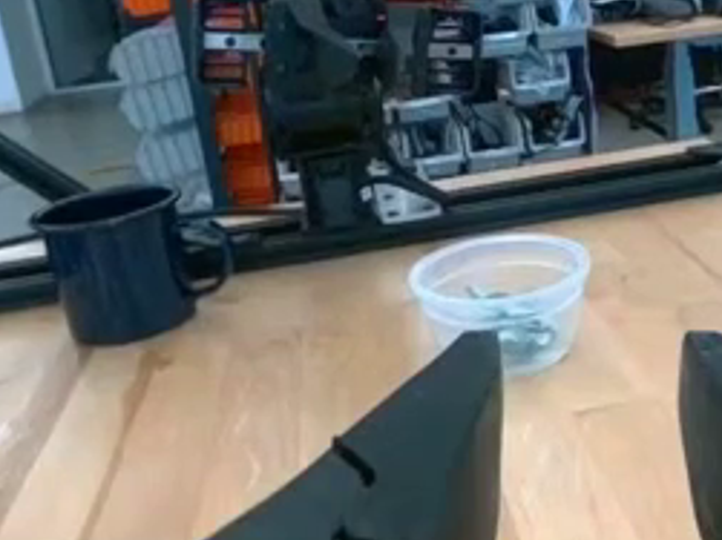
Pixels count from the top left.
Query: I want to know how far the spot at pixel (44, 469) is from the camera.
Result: 0.514 metres
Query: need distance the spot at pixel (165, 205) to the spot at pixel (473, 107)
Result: 1.805 metres
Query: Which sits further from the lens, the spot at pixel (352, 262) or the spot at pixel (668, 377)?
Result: the spot at pixel (352, 262)
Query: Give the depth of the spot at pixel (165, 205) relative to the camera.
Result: 0.658 metres
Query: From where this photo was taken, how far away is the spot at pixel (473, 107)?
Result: 2.372 metres
